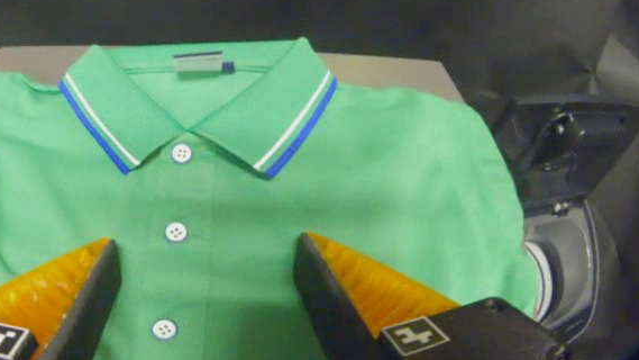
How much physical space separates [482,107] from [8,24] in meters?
1.120

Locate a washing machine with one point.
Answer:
(566, 225)

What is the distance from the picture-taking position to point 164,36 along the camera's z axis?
0.517 m

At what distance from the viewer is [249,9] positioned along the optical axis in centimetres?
51.0

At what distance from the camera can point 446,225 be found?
0.173 m

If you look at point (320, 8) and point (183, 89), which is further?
point (320, 8)

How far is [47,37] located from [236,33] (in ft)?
1.135

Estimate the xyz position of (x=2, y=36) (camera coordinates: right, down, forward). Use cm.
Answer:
(-55.5, -27.3, 40.9)

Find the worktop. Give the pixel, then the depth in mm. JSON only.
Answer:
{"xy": [381, 71], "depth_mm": 261}

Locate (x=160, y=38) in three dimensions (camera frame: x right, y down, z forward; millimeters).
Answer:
(-262, -269, 520)

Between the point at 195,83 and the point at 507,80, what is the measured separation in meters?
0.887

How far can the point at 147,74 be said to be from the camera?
0.191 m

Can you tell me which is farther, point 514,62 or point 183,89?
point 514,62

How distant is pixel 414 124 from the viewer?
20.2cm

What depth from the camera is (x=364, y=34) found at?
619 mm

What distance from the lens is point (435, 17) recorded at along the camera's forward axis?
24.29 inches

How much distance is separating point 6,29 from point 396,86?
64.8 cm

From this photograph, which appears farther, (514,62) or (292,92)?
(514,62)

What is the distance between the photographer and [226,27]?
0.532 meters
